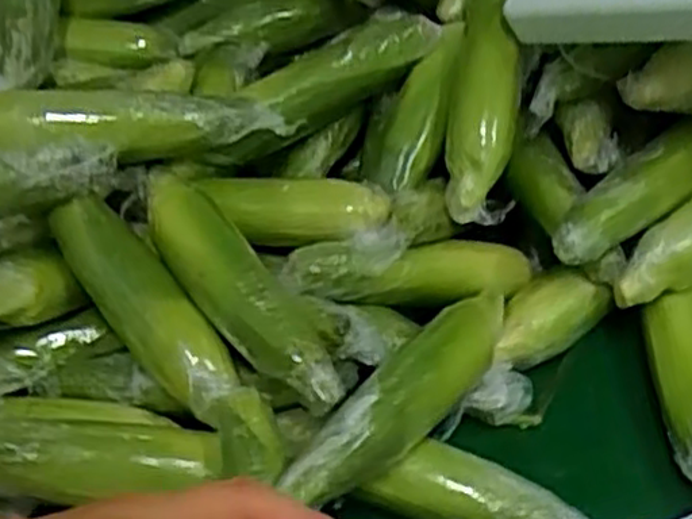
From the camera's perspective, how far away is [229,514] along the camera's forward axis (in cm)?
29.3

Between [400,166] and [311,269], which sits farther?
[400,166]

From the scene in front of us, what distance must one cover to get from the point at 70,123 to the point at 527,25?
14.06 inches

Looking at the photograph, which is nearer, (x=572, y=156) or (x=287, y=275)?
(x=287, y=275)

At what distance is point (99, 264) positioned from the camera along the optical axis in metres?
0.65

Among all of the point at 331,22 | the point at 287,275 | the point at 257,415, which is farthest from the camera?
the point at 331,22

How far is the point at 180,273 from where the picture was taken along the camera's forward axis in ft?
2.10

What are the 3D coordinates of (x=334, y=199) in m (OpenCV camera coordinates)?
(-0.009, -0.047, 0.693)

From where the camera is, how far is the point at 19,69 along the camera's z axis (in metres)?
0.75

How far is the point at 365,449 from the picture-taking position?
0.55 m

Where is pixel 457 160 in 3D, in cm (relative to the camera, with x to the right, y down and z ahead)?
(8.8, -7.9, 69.7)

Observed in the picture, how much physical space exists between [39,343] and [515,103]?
0.42 m

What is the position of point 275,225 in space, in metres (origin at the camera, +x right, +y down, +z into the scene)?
(-0.056, -0.027, 0.697)

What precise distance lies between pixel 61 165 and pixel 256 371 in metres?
0.21

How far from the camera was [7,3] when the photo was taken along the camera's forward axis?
2.412 ft

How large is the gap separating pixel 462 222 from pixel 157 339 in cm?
25.2

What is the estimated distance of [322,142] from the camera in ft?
2.56

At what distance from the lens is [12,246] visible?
0.67 meters

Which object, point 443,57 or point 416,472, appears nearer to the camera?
point 416,472

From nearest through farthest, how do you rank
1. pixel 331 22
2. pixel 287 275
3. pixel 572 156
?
pixel 287 275 < pixel 572 156 < pixel 331 22

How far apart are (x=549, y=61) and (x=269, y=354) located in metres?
0.35

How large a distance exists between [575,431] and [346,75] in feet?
1.14

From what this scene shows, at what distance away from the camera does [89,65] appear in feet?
2.62
